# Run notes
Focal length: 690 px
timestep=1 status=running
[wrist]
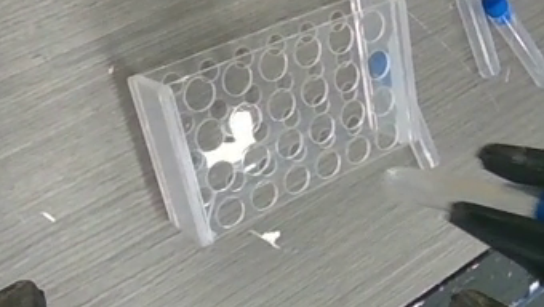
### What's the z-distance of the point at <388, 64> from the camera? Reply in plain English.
Somewhere near 35.7 cm.

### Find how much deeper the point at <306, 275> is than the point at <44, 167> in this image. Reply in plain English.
Looks like 9.8 cm.

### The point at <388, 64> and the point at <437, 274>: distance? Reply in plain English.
Close to 16.8 cm.

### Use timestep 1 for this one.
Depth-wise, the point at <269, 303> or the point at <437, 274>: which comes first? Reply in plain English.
The nearer one is the point at <269, 303>.

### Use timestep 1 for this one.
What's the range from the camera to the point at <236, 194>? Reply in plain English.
The point at <236, 194> sits about 31.8 cm away.

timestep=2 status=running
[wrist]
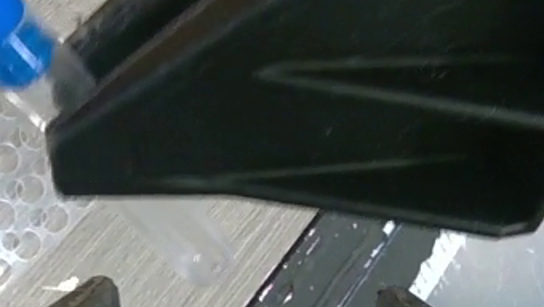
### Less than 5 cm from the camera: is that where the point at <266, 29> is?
nope

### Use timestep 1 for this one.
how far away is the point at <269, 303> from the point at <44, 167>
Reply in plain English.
Roughly 15.2 cm in a straight line.

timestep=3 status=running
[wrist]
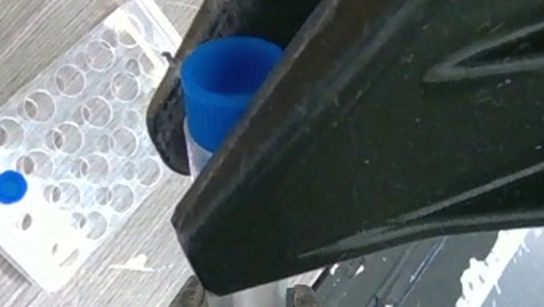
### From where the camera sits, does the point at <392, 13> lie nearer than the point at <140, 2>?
yep

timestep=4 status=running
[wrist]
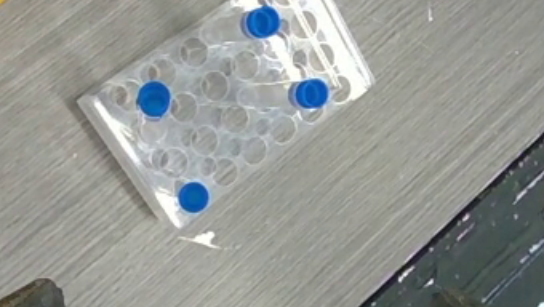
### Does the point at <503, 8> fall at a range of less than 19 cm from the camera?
nope

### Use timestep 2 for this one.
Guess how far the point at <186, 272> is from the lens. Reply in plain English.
Somewhere near 42.0 cm.

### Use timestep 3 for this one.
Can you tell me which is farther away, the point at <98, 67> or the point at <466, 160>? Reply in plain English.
It would be the point at <98, 67>.

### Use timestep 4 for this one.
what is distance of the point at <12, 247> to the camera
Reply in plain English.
33.4 cm or so.

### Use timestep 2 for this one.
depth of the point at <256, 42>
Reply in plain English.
The camera is 9.5 cm from the point at <256, 42>.

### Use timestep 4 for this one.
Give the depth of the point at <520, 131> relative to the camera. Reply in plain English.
The point at <520, 131> sits about 46.3 cm away.

